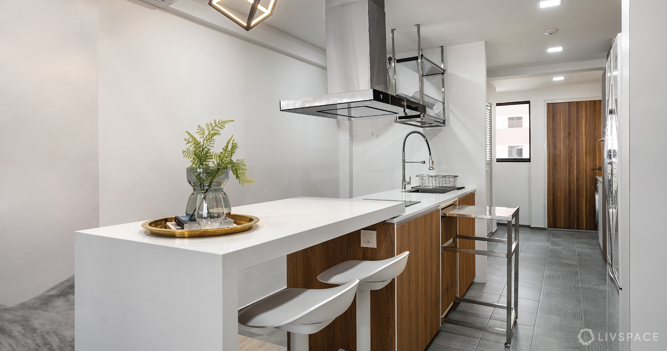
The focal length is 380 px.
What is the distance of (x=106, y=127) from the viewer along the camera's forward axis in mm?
2369

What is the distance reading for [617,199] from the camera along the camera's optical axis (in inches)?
68.2

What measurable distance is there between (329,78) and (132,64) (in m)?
1.34

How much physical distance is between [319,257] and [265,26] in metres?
2.44

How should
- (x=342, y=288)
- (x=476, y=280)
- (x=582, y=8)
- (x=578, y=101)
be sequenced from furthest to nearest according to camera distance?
(x=578, y=101) > (x=476, y=280) > (x=582, y=8) > (x=342, y=288)

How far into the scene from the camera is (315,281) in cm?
218

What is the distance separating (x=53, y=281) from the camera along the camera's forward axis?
2152 mm

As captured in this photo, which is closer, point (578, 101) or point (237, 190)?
point (237, 190)

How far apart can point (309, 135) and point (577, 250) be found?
3907 mm

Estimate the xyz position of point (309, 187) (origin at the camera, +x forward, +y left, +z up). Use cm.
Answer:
(432, 28, -14)

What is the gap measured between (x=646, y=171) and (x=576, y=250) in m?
4.14

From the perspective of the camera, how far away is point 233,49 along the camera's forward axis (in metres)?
3.32

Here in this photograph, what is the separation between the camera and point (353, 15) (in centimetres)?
268

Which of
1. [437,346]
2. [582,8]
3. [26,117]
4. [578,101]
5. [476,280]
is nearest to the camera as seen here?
[26,117]

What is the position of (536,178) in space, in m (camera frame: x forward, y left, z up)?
(6.63, -3.55, -0.05)

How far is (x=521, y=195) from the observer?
265 inches

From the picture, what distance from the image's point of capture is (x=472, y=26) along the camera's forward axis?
3572 mm

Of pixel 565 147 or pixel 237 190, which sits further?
pixel 565 147

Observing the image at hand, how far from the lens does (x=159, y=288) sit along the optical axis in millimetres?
1089

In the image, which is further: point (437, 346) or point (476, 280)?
point (476, 280)

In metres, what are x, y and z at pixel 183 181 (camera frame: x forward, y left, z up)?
(2.88, 1.14, -0.04)

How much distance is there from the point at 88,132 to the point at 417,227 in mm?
2057

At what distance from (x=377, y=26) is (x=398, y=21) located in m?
0.82
